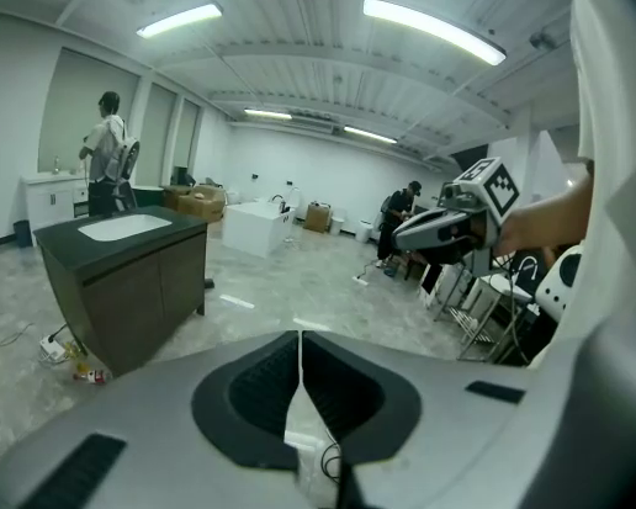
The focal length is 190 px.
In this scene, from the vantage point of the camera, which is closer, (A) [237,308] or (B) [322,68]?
(A) [237,308]

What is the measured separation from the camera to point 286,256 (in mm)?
2784

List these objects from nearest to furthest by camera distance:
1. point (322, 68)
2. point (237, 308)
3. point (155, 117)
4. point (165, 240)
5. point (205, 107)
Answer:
point (165, 240), point (237, 308), point (322, 68), point (155, 117), point (205, 107)

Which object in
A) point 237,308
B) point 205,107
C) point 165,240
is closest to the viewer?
point 165,240

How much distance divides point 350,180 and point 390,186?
1.164 m

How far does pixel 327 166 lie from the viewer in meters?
4.980

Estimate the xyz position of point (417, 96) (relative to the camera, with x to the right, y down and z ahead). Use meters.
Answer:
(1.618, -2.391, 2.160)

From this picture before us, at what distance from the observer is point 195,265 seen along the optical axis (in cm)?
101.4

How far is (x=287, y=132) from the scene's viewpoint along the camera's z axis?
4707 millimetres

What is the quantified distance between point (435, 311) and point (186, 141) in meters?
6.030

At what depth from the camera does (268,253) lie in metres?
2.601

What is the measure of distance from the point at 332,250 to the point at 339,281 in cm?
123.7

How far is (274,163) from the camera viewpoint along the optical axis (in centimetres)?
501.1

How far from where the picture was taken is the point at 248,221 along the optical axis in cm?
239.2

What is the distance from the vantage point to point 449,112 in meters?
2.234

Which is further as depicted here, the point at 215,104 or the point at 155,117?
the point at 215,104

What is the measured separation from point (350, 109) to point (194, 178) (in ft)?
13.403

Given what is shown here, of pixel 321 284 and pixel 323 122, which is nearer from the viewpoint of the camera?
pixel 321 284

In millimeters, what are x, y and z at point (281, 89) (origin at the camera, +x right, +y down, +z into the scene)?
(-650, -3279, 2830)

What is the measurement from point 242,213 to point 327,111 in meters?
2.807

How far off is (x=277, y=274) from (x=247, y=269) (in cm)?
37.9

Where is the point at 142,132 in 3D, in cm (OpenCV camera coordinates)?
(-328.5, -227.7, 216.0)

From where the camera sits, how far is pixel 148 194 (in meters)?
2.309
